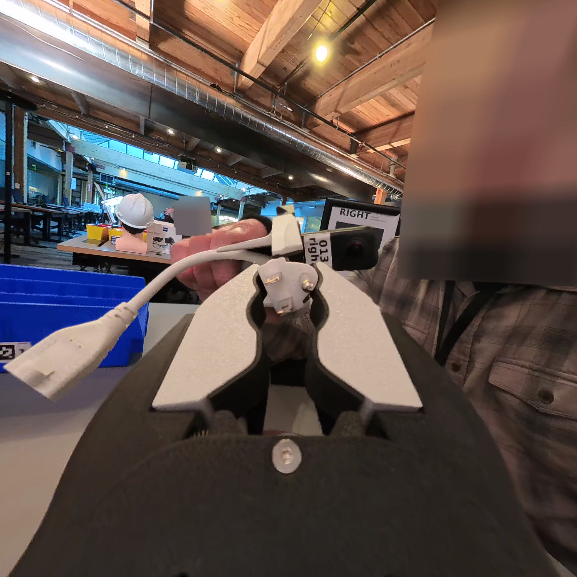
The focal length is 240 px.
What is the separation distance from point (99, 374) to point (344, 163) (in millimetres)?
4998

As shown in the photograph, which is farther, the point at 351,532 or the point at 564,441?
the point at 564,441

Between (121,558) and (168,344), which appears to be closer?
(121,558)

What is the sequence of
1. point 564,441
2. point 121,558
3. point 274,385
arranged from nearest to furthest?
1. point 121,558
2. point 564,441
3. point 274,385

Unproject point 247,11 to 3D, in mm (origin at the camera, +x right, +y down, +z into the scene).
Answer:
(-454, -3089, 2700)

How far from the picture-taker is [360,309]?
94 millimetres

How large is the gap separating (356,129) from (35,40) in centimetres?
452.0

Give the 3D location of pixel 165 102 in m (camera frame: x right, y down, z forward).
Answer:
(-1.772, -2.679, 3.478)

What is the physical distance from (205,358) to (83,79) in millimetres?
4752

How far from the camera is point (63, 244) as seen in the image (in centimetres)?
138.6

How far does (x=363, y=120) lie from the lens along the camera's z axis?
13.808 feet

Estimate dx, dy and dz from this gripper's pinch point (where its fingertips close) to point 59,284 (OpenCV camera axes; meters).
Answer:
(-0.445, 0.002, 0.328)

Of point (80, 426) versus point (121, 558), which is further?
point (80, 426)

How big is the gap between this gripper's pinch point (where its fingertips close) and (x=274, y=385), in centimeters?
32.9

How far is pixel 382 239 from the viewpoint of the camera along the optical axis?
760mm

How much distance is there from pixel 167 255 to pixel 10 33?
3459 millimetres

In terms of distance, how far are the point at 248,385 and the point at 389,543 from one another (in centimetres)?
4.3

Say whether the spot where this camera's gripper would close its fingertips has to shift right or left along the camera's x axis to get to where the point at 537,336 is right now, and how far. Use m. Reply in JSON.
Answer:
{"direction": "right", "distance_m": 0.290}

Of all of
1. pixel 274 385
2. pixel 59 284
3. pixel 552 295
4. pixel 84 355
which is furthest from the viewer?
pixel 59 284

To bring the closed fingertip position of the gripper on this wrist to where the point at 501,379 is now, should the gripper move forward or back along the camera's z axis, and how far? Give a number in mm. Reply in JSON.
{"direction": "forward", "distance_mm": 154}

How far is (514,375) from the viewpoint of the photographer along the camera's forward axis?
11.35 inches

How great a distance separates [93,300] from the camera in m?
0.50

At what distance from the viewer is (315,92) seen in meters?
3.76

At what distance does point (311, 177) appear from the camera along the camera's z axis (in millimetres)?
4981

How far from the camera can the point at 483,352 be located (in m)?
0.32

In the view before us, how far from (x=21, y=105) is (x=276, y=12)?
2.79 meters

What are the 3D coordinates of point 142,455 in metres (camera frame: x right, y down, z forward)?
(-0.032, 0.036, 0.053)
